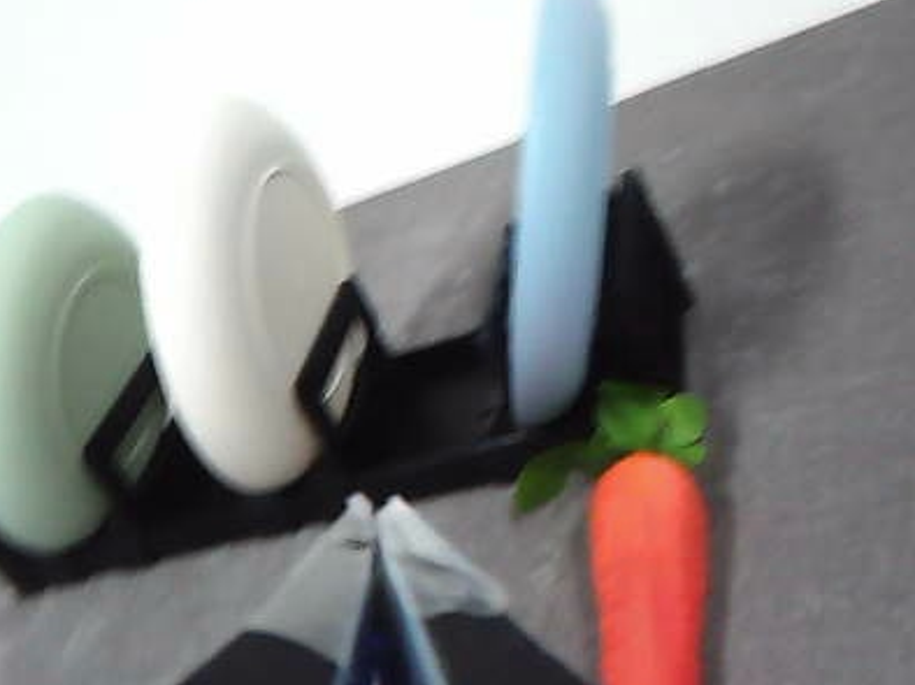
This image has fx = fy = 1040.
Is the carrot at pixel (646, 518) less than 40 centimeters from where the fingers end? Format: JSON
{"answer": true}
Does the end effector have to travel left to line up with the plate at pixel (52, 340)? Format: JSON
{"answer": true}
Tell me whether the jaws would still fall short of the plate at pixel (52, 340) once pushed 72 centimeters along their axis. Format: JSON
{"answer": false}
